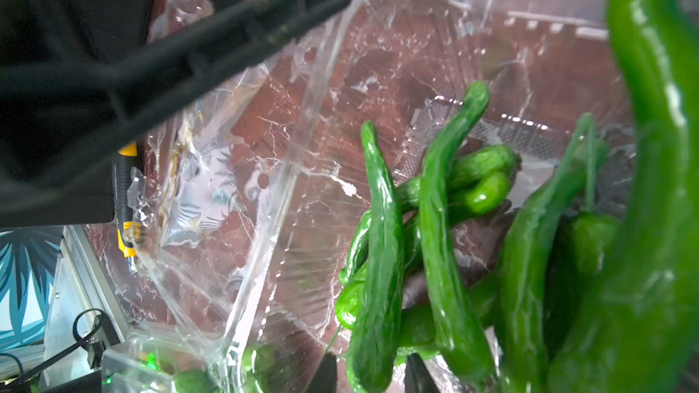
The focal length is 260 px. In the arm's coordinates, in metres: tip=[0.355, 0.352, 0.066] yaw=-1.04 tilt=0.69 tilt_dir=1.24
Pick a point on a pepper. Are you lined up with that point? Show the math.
Pepper: at (493, 159)
Where the gripper would land if lowered vertically: (369, 366)
Error right in the image ≈ 0.040 m
Error up in the image ≈ 0.073 m
Image right, in the arm's axes = (cos(yaw), sin(yaw)) = (cos(-1.04), sin(-1.04)) = (0.506, -0.862)
Image up, in the arm's axes = (-sin(yaw), cos(yaw)) = (0.862, 0.506)
Move = error right × image right + error up × image up = 0.040 × (0.506, -0.862) + 0.073 × (0.862, 0.506) = (0.083, 0.002) m
Target = tip + move = (0.355, 0.352) + (0.083, 0.002) = (0.438, 0.354) m
Distance to move = √(0.083² + 0.002²) = 0.083 m
Lined up (within 0.02 m)? 0.083 ≥ 0.02, so no
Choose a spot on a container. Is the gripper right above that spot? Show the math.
Container: at (413, 41)
Where the gripper would land if lowered vertically: (369, 366)
Error right in the image ≈ 0.001 m
Error up in the image ≈ 0.140 m
Image right, in the arm's axes = (cos(yaw), sin(yaw)) = (cos(-1.04), sin(-1.04)) = (0.506, -0.862)
Image up, in the arm's axes = (-sin(yaw), cos(yaw)) = (0.862, 0.506)
Move = error right × image right + error up × image up = 0.001 × (0.506, -0.862) + 0.140 × (0.862, 0.506) = (0.121, 0.070) m
Target = tip + move = (0.355, 0.352) + (0.121, 0.070) = (0.476, 0.422) m
Distance to move = √(0.121² + 0.070²) = 0.140 m
Lined up (within 0.02 m)? 0.140 ≥ 0.02, so no
